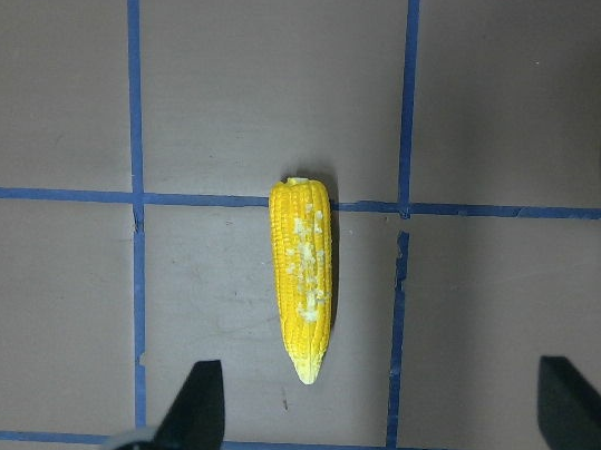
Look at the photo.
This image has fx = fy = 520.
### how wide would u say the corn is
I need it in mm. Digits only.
46

